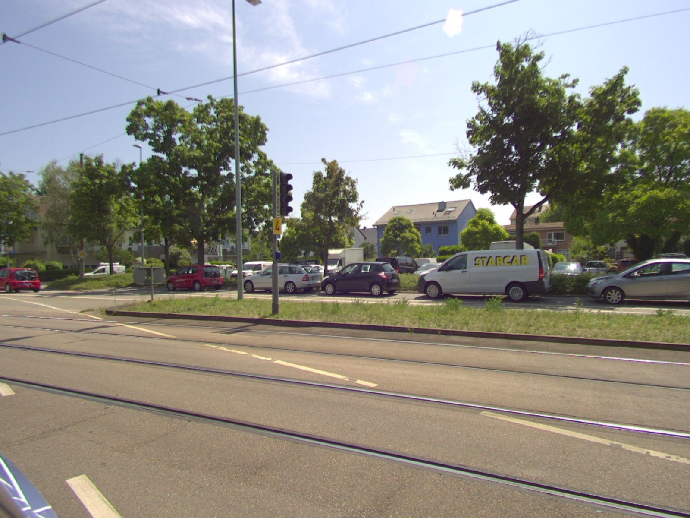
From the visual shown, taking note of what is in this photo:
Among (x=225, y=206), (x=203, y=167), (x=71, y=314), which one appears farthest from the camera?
(x=225, y=206)

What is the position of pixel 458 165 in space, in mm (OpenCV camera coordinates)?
(4797, -3839, 18106)

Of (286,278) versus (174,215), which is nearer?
(286,278)

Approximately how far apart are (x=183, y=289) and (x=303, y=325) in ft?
65.1

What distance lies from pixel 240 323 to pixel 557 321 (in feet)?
23.6

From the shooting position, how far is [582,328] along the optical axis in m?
7.95

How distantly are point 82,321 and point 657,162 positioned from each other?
39301mm

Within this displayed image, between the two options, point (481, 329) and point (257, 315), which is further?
point (257, 315)

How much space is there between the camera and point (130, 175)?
84.7 feet

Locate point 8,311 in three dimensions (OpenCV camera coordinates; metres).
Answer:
(-11.87, 1.79, 15.28)

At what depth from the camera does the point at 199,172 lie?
26.1m

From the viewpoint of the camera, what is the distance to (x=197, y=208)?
92.8ft

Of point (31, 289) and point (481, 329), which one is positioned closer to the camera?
point (481, 329)

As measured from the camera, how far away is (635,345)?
6.97 meters

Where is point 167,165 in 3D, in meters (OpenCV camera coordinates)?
(-10.91, -5.57, 26.52)

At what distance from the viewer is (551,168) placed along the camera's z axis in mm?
17249

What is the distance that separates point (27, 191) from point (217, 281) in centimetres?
3226

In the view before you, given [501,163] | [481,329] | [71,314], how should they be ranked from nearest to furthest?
[481,329], [71,314], [501,163]

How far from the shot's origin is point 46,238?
45.4 metres

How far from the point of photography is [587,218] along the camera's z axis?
36.6 metres

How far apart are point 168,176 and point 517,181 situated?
2181cm

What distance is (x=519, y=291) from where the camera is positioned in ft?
51.2

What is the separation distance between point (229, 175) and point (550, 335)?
2714cm
